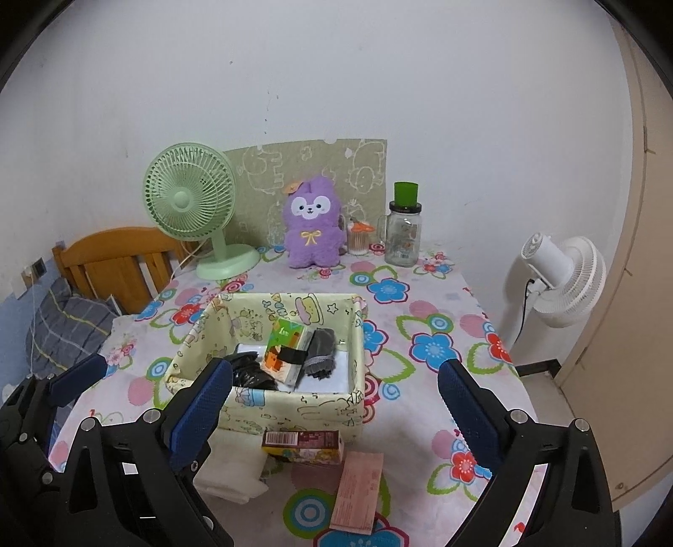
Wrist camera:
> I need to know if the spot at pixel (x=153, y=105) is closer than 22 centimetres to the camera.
nope
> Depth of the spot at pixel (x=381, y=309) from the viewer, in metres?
I'd estimate 0.449 metres.
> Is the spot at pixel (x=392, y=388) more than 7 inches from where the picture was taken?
yep
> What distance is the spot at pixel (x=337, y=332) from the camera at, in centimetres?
34.2 centimetres.
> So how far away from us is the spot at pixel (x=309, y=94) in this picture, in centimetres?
Roughly 49.8 centimetres from the viewpoint.
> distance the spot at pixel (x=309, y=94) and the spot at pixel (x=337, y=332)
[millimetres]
approx 555 millimetres
